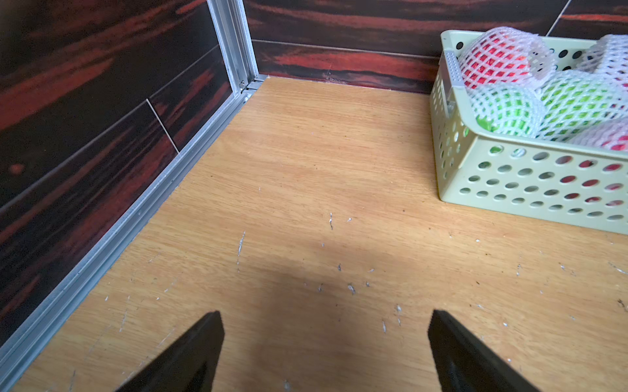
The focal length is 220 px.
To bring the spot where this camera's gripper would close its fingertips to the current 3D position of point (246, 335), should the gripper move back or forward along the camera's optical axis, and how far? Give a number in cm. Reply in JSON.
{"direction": "forward", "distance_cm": 6.4}

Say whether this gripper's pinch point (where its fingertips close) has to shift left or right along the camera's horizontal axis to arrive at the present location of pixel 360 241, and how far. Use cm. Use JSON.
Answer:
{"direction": "right", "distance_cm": 3.6}

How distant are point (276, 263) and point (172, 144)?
10.44 inches

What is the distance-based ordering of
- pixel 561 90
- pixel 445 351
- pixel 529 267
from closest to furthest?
pixel 445 351, pixel 529 267, pixel 561 90

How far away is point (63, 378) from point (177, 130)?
28.5 cm

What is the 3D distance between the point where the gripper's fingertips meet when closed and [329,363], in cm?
7.7

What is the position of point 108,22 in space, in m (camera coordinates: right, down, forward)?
(-0.220, -0.170, 0.227)

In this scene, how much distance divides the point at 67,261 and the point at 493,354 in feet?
1.174

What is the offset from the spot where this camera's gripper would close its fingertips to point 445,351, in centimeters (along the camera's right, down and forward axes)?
(4.3, 0.0, -1.8)

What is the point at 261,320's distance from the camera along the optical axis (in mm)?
165

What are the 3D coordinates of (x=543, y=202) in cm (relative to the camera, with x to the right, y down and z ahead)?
(19.5, 0.3, 19.3)

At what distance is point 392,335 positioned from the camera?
15.8 centimetres

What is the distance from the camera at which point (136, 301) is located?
17.4 cm

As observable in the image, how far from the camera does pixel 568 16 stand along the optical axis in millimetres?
264

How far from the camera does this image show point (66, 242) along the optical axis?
23.0cm

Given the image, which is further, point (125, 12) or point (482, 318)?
point (125, 12)

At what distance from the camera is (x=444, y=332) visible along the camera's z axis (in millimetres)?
77

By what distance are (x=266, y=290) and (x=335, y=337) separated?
6.2 centimetres

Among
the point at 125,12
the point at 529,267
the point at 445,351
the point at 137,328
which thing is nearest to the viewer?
the point at 445,351

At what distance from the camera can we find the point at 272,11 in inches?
13.50

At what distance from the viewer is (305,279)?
0.597 feet

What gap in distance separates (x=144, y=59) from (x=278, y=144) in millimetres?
188

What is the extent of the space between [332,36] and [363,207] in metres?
0.274

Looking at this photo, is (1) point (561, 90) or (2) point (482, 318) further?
(1) point (561, 90)

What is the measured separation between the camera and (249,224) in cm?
21.3

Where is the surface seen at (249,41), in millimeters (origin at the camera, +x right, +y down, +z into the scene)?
(-126, -255, 382)

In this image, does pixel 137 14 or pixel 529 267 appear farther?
pixel 137 14
